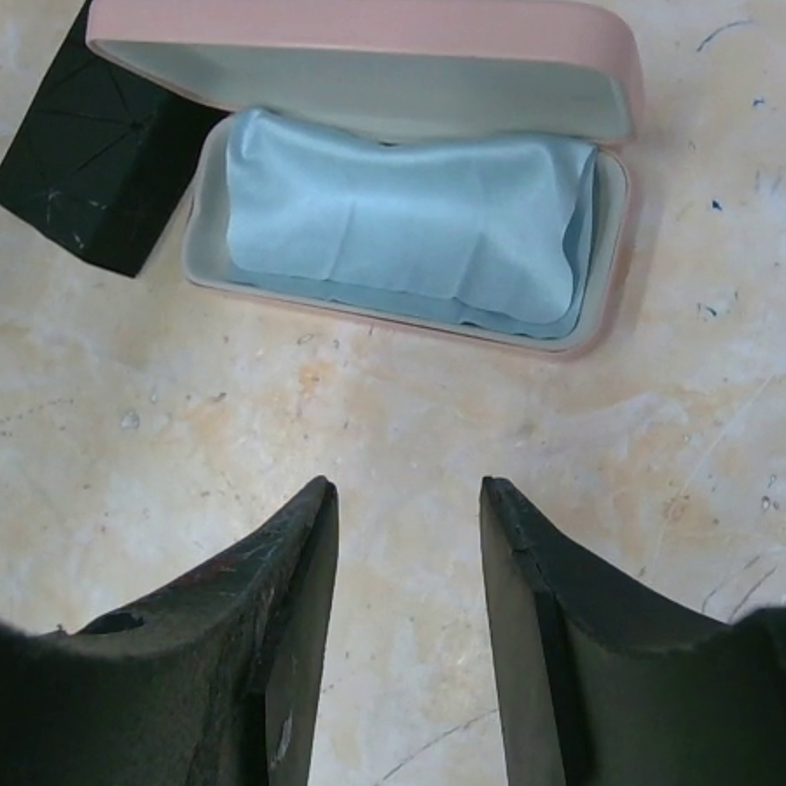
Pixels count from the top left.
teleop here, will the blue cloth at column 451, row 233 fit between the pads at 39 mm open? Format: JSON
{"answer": false}
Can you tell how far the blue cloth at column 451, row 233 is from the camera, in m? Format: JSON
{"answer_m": 0.241}
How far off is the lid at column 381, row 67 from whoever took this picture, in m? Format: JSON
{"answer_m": 0.176}
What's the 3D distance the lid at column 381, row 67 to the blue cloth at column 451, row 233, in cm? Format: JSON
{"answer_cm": 7.3}
